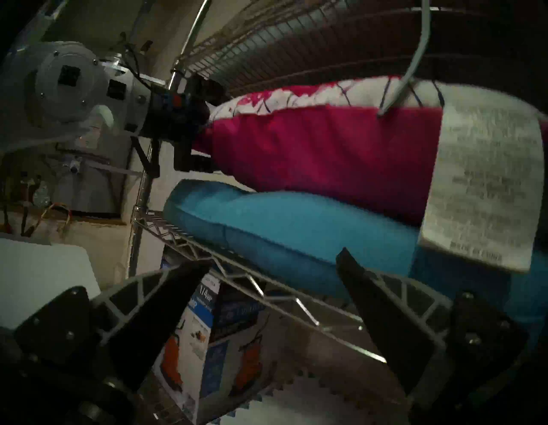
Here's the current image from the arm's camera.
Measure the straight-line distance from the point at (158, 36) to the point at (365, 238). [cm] 317.2 cm
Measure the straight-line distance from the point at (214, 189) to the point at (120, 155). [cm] 197.5 cm
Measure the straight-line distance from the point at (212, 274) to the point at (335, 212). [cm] 22.2 cm
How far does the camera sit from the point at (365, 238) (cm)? 15.7 cm
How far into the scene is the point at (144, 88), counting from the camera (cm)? 21.9 cm
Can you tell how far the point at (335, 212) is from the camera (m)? 0.185 m
